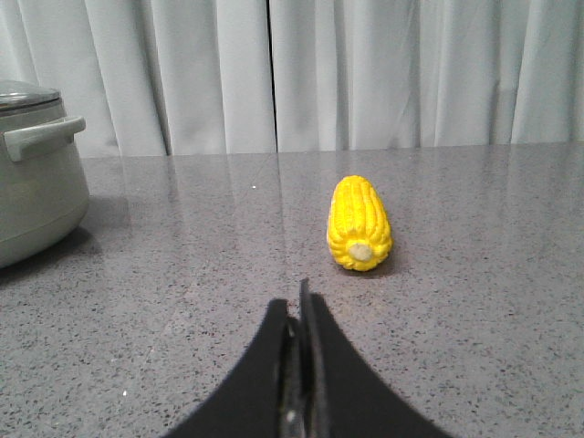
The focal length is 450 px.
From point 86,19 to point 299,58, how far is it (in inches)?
13.84

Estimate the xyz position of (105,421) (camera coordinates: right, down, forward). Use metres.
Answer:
(-0.093, 0.108, 0.231)

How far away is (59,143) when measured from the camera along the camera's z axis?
396 millimetres

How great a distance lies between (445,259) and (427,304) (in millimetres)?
75

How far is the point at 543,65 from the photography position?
2.269 feet

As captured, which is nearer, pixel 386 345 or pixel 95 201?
pixel 386 345

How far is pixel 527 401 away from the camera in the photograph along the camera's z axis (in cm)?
22.7

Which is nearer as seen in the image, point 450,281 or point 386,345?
point 386,345

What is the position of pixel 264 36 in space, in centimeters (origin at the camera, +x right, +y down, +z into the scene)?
(-4.0, -27.2, 71.4)

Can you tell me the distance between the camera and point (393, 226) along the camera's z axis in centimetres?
44.8

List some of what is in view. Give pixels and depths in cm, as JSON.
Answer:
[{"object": "corn", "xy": [358, 224], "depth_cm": 34.5}]

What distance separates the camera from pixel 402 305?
31.4cm

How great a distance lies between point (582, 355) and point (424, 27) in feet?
1.861

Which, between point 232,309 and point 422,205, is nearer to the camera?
point 232,309

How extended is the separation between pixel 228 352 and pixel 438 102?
0.591 metres

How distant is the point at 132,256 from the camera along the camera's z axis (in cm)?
41.3

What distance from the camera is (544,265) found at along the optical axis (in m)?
0.358

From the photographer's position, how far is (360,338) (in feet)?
0.924
